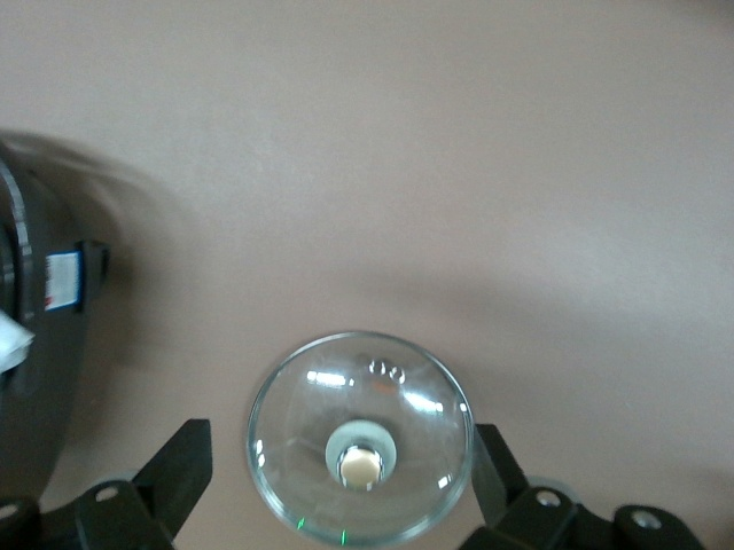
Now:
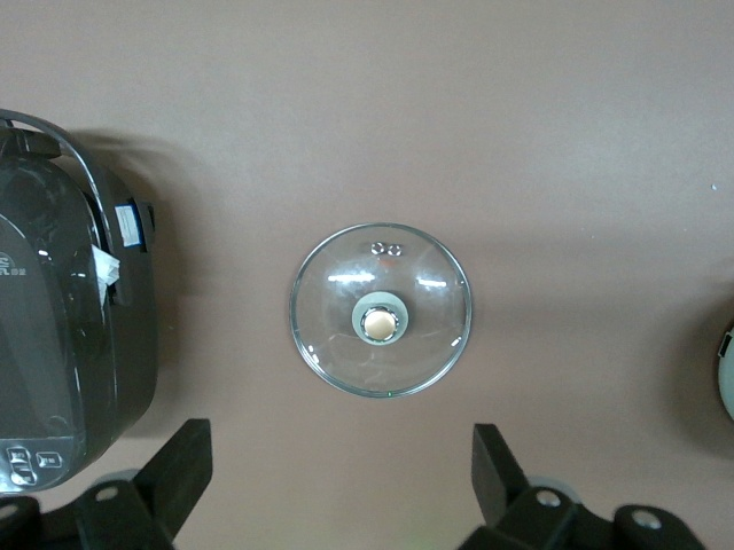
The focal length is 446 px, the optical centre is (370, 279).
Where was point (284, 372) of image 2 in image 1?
[224, 487]
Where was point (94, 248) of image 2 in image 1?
[1, 310]
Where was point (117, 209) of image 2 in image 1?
[54, 257]
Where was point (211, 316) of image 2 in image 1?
[149, 399]
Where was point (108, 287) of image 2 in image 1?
[4, 371]
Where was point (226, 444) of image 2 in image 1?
out of view
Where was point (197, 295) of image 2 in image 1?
[139, 369]
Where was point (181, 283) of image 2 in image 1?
[122, 350]
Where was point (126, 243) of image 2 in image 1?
[54, 304]
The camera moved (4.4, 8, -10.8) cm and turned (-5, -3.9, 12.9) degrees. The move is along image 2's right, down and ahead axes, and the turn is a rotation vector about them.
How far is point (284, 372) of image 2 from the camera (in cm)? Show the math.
Same point in image 1: (224, 487)
Lens distortion: small
Corrected for the turn = (224, 487) rotated by (5, 3.9, -12.9) degrees = (304, 461)
Disparity in y = 461 − 372 = 89 px
Pixels from centre = 461 − 279 = 182 px
Depth = (focal length × move down − pixels from centre × move ahead) ÷ disparity = (446 × 8 − 182 × (-10.8)) ÷ 89 = (3568 − (-1965.6)) ÷ 89 = 5533.6 ÷ 89 = 62.2 cm
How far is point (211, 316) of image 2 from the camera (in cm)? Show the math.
Same point in image 1: (149, 399)
Lens distortion: small
Corrected for the turn = (149, 399) rotated by (5, 3.9, -12.9) degrees = (216, 396)
Disparity in y = 396 − 316 = 80 px
Pixels from centre = 396 − 279 = 117 px
Depth = (focal length × move down − pixels from centre × move ahead) ÷ disparity = (446 × 8 − 117 × (-10.8)) ÷ 80 = (3568 − (-1263.6)) ÷ 80 = 4831.6 ÷ 80 = 60.4 cm
